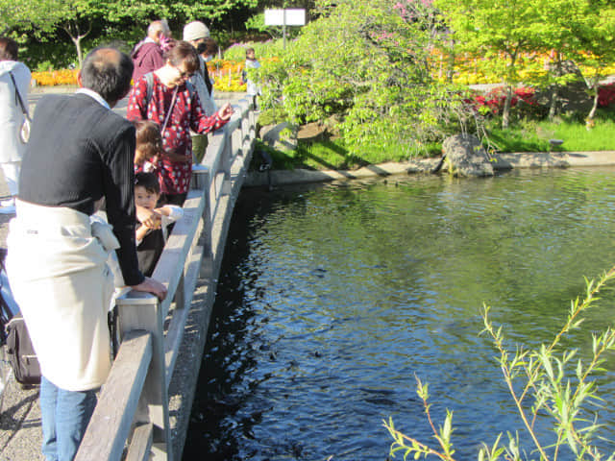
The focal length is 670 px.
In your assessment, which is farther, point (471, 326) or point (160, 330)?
point (471, 326)

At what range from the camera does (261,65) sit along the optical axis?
1700 centimetres

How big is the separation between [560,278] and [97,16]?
128ft

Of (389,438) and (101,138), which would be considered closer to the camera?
(101,138)

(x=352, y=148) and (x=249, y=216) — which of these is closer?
(x=249, y=216)

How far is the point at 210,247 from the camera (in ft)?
18.5

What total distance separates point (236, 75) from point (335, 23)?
567 inches

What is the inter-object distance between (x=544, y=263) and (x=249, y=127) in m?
6.97

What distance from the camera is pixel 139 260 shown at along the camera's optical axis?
414 centimetres

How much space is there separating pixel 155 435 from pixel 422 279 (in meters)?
6.64

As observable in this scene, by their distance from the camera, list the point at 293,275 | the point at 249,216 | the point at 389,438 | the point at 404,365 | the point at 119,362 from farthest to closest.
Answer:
the point at 249,216 → the point at 293,275 → the point at 404,365 → the point at 389,438 → the point at 119,362

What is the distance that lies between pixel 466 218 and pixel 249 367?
7.55m

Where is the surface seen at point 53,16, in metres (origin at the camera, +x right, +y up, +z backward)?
(-13.34, 11.22, -35.16)

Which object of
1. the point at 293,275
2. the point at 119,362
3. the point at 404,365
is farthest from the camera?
the point at 293,275

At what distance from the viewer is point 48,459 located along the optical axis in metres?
2.99

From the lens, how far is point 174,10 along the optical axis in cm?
4138

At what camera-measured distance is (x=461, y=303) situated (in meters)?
8.30

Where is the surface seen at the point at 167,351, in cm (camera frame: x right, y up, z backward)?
(-76, -66, -364)

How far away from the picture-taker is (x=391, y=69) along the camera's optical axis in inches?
649

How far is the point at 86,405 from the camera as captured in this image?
279 cm

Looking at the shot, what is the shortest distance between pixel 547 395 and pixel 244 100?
10164 millimetres

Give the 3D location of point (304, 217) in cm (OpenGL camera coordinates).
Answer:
(-7, 25, -1316)

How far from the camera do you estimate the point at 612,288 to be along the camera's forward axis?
29.3ft
